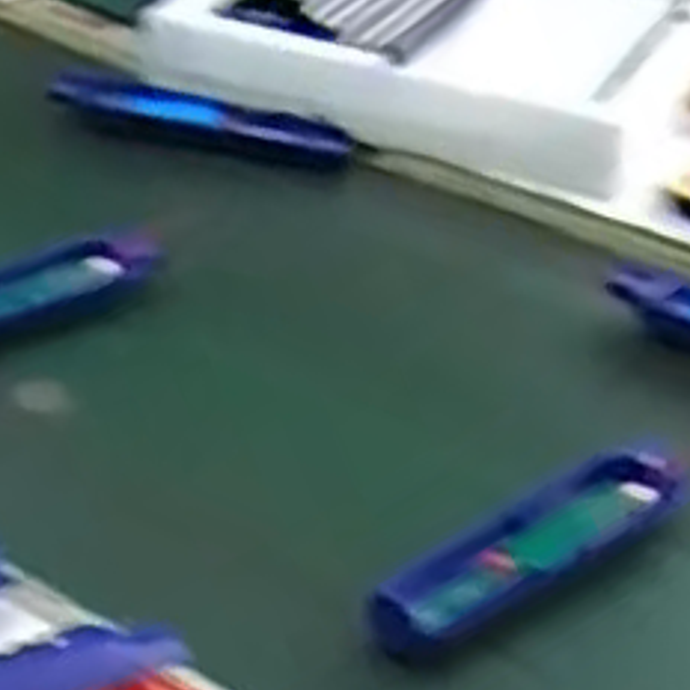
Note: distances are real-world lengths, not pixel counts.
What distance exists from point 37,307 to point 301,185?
0.22 metres

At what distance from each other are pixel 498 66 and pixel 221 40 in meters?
0.18

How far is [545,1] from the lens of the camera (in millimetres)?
1197

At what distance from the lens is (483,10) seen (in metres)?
1.17

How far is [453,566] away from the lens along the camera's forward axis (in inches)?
25.86

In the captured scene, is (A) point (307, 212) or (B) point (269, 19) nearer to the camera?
(A) point (307, 212)

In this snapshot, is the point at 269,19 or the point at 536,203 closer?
the point at 536,203

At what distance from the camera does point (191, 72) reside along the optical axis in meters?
1.02

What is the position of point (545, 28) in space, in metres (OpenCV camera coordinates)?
(0.129, -0.204, 1.157)

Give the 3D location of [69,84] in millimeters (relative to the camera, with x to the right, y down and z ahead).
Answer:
(-158, -149, 1011)

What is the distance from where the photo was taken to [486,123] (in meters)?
0.95

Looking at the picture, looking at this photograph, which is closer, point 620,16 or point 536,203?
point 536,203

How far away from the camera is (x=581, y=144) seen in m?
0.95

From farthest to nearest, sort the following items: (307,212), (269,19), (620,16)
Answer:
(620,16) → (269,19) → (307,212)

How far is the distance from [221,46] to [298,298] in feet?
0.80

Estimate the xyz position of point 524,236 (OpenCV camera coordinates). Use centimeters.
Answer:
(9.2, -5.5, 91.3)

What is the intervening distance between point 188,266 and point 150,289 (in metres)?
0.03

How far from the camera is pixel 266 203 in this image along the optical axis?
3.112 feet

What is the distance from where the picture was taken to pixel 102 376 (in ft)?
2.57

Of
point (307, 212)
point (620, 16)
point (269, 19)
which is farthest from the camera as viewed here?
point (620, 16)

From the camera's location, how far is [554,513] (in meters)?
0.69

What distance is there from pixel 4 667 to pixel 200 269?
0.35 meters

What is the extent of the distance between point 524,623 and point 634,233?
33.3 cm
